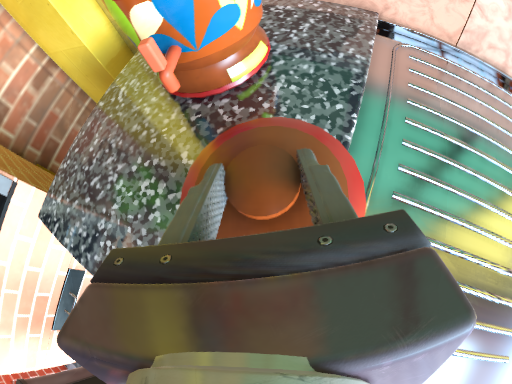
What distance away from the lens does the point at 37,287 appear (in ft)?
1.68

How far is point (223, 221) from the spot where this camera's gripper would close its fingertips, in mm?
52

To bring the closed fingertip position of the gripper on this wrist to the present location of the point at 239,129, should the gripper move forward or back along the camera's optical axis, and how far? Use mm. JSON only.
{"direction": "forward", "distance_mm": 48}

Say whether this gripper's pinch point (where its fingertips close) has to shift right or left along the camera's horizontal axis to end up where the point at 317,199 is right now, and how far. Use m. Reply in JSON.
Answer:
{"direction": "right", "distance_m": 0.024}

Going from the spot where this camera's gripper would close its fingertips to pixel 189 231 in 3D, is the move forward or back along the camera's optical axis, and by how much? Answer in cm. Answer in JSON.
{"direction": "back", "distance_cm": 7.8}

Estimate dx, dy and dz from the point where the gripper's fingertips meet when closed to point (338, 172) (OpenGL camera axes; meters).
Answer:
(0.065, 0.000, -0.012)

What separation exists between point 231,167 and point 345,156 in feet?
0.34

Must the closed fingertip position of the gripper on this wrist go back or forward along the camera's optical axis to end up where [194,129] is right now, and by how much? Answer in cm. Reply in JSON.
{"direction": "forward", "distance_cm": 12.2}

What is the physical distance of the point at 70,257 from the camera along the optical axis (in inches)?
25.11

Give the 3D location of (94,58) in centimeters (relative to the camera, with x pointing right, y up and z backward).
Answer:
(-59.1, 48.8, -66.1)

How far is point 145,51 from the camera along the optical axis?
183 millimetres

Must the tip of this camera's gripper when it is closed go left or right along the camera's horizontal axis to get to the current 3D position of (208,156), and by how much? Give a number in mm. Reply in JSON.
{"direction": "left", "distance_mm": 49}

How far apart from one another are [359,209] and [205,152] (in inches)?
5.97

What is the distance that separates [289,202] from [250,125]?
104mm

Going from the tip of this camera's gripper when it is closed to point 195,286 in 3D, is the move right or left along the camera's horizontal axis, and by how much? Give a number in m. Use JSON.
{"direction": "left", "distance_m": 0.020}

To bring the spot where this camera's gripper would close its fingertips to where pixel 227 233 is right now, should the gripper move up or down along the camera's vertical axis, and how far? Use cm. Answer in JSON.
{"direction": "down", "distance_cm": 5.0}

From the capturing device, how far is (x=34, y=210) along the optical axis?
1.572 feet

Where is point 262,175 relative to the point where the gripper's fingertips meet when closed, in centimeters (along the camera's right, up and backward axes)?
(0.0, -0.5, 1.5)

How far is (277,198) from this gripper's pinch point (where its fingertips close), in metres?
0.03

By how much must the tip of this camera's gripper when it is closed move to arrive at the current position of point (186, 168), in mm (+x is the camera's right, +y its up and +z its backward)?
(-89, 12, -104)
